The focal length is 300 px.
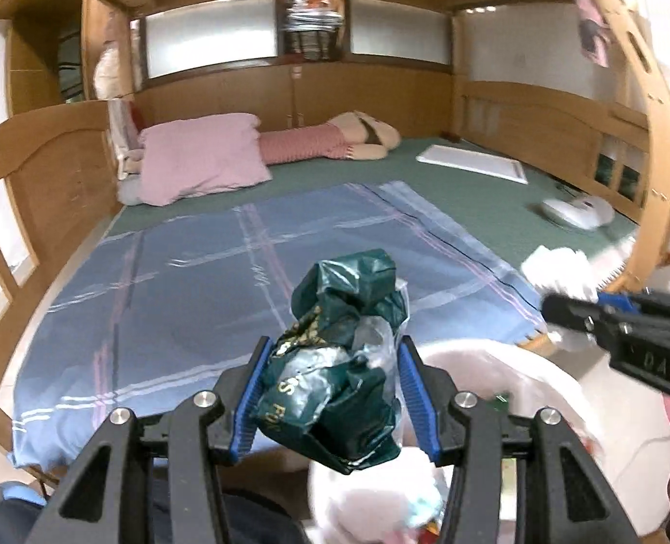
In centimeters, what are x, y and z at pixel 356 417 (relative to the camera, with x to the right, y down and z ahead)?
(0.7, 4.9, 9.2)

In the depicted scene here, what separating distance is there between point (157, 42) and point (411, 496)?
190.9cm

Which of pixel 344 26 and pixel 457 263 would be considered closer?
pixel 457 263

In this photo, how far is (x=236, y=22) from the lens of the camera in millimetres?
1095

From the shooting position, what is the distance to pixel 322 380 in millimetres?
90

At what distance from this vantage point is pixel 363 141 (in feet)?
4.08

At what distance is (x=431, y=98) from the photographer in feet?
5.23

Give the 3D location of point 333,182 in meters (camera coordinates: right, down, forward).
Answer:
(-0.004, -0.303, 0.974)

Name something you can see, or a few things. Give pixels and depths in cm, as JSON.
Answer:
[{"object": "crumpled dark-green plastic wrapper", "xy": [346, 370], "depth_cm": 9.4}]

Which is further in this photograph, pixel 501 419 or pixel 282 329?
pixel 282 329

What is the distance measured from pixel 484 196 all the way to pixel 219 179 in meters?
0.90

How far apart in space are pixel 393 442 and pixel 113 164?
131.7 centimetres

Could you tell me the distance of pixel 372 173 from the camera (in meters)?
1.04

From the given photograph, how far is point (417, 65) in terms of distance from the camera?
147.1 cm

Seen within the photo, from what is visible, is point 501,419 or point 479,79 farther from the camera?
point 479,79

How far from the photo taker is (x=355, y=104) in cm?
149.3

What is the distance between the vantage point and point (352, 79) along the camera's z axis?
55.46 inches

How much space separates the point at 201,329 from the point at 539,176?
1.47 m
